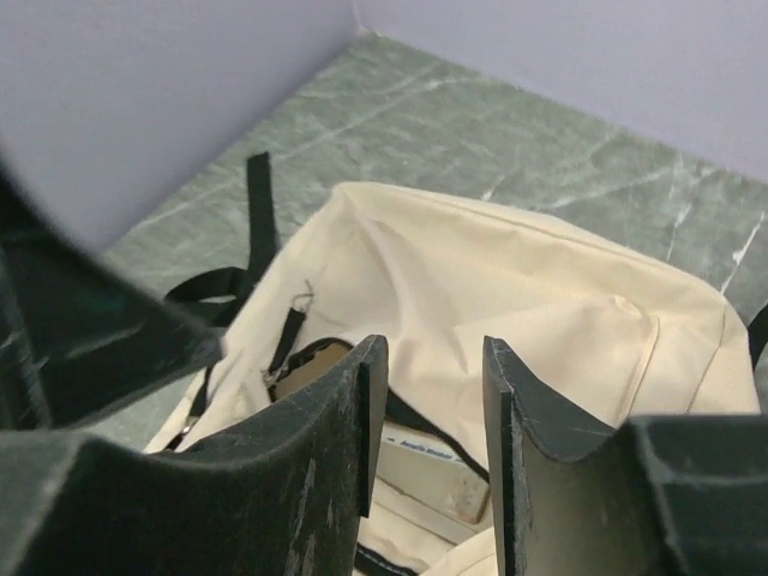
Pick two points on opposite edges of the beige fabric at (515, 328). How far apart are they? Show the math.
Actual size ~ 36.1 cm
Edge pixels: (240, 313), (745, 341)
Size in the image = sqrt((745 - 240)**2 + (341 - 313)**2) = 506 px
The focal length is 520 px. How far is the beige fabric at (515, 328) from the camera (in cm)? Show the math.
Distance = focal length * actual size / size in the image = 520 * 36.1 / 506 = 37.1 cm
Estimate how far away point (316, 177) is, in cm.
53.4
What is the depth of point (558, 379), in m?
0.311
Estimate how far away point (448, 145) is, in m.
0.541
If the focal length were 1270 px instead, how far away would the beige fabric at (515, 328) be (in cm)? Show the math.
Distance = focal length * actual size / size in the image = 1270 * 36.1 / 506 = 90.6 cm
